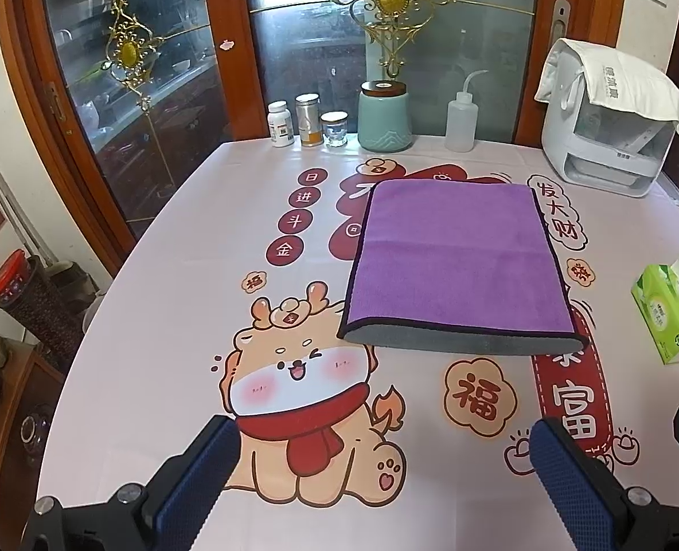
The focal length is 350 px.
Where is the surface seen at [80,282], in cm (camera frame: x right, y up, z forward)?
(-117.7, 1.5, 128.3)

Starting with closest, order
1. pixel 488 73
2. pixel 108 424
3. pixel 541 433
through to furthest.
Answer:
pixel 541 433 → pixel 108 424 → pixel 488 73

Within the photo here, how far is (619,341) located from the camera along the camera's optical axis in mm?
346

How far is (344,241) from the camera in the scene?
0.513 m

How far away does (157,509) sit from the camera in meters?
0.060

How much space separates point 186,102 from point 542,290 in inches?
36.85

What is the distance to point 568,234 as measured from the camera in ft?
1.603

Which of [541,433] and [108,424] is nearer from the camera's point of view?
[541,433]

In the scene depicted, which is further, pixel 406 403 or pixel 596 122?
pixel 596 122

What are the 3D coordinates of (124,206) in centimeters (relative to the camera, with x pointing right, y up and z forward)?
(-80.4, 27.8, 112.4)

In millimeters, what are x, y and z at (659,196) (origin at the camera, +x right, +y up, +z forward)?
(743, 226, 567)

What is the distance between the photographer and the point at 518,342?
1.167 ft

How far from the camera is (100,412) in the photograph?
14.24 inches

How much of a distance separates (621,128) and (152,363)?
878 mm

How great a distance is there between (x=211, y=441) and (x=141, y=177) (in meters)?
1.189

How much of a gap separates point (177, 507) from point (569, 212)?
66.6cm

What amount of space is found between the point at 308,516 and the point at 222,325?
0.838 feet

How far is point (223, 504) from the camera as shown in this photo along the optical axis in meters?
0.281

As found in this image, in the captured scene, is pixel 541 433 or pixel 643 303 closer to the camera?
pixel 541 433

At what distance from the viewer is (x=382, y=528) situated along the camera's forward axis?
0.254 meters

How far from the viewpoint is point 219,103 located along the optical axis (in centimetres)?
81.1

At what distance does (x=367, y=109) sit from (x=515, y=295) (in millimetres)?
451

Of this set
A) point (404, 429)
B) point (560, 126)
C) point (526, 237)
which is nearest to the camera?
point (404, 429)
